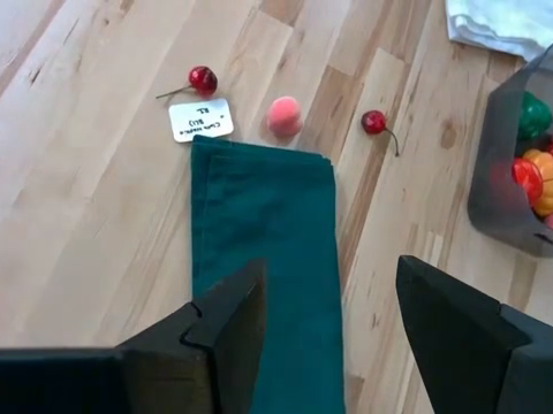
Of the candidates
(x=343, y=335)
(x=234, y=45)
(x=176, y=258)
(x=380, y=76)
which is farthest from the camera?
(x=380, y=76)

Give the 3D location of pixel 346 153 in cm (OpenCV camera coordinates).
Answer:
(6.8, -5.2, 36.0)

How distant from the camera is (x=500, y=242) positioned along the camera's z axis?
386mm

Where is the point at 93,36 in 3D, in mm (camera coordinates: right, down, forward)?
(-151, -142, 322)

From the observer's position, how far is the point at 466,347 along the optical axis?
6.8cm

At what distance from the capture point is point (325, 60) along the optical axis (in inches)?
14.71

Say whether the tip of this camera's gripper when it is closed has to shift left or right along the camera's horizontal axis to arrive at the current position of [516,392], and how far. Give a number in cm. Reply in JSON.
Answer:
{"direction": "right", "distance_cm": 1.8}

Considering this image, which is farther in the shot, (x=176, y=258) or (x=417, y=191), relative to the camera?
(x=417, y=191)

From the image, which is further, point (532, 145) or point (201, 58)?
point (532, 145)

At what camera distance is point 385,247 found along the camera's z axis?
351 millimetres

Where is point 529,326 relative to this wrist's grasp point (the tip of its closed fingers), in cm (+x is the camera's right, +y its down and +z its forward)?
(2.6, 0.1, -4.6)

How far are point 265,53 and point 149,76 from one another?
0.109m

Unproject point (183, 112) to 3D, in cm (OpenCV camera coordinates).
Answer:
(-7.9, -8.1, 32.7)

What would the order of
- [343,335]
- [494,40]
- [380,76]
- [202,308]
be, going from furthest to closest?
[494,40], [380,76], [343,335], [202,308]

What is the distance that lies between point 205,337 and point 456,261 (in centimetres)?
36.6

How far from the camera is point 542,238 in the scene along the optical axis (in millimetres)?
331

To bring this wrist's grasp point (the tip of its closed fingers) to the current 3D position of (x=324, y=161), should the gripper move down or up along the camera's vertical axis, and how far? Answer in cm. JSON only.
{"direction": "up", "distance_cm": 6.1}

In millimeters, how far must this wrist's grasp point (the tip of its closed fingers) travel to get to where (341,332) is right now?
230

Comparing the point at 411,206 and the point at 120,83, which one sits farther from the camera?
the point at 411,206

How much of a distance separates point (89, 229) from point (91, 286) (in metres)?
0.043

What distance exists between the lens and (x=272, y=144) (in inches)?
13.46

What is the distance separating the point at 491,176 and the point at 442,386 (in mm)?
343

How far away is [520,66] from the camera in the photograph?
44.3cm

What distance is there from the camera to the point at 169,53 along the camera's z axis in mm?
335

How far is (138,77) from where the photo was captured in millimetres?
324

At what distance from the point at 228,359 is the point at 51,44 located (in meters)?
0.338
